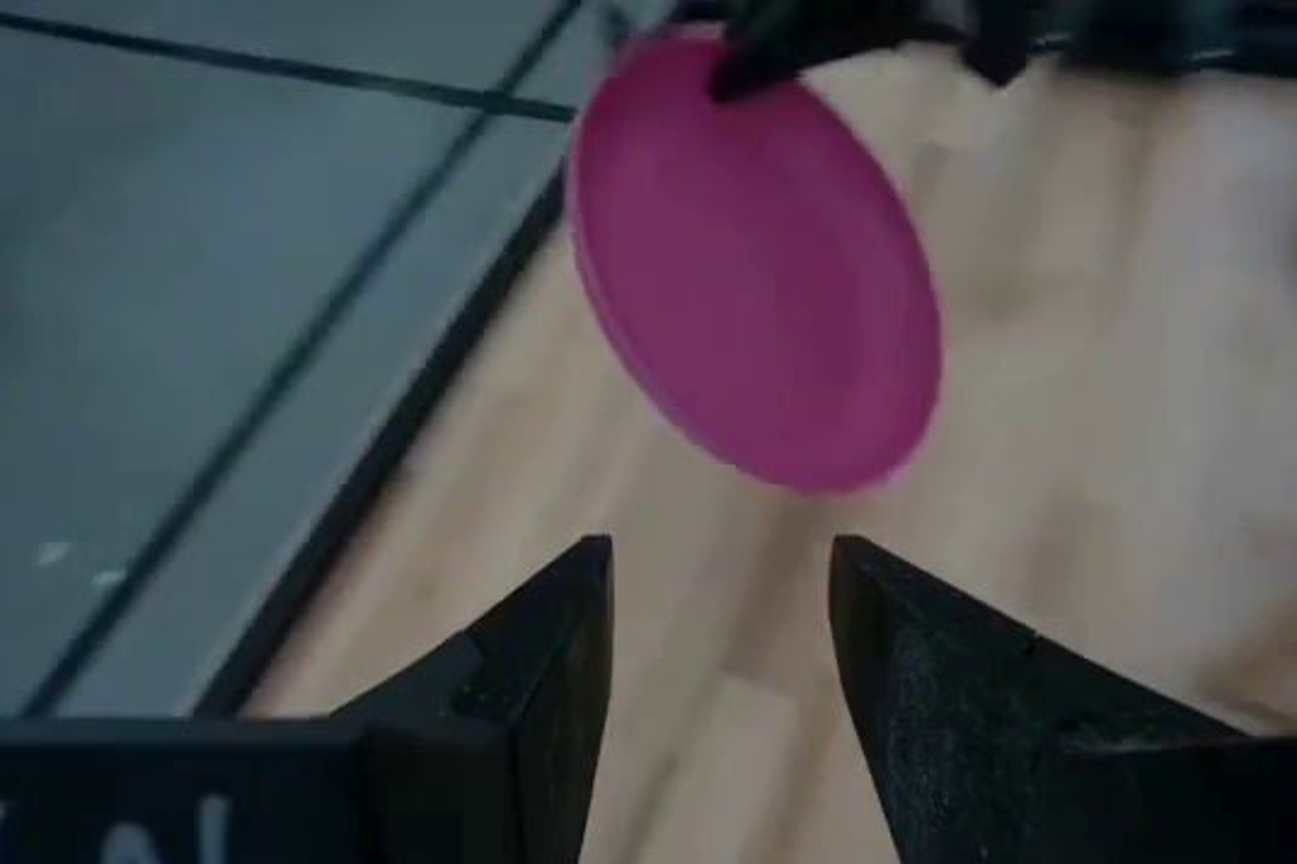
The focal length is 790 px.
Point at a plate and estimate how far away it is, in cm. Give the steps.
Pixel: (758, 289)
Edges: (601, 83), (907, 455)
Apparent span = sqrt((907 - 601)^2 + (455 - 83)^2) = 482 px
True span: about 19.5 cm
Depth = focal length * true span / apparent span = 790 * 19.5 / 482 = 32.0 cm
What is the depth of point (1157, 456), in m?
0.440
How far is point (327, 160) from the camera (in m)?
2.192
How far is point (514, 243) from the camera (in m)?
0.592
